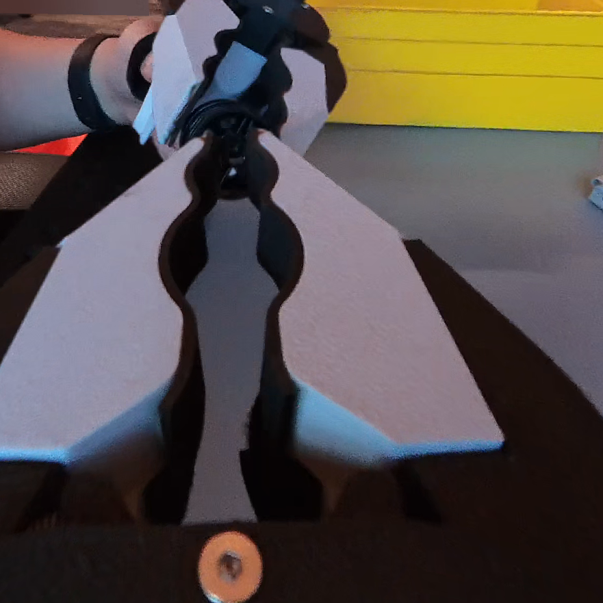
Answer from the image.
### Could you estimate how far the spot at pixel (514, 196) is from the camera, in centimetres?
approx. 38.9 centimetres

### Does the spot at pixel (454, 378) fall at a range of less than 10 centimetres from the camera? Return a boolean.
true

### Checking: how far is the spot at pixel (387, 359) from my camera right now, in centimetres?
approx. 8.0 centimetres

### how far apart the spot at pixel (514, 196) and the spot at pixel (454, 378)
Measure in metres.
approx. 0.345 metres

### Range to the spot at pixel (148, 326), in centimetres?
approx. 8.0 centimetres

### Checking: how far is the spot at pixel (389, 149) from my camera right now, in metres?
approx. 0.419 metres

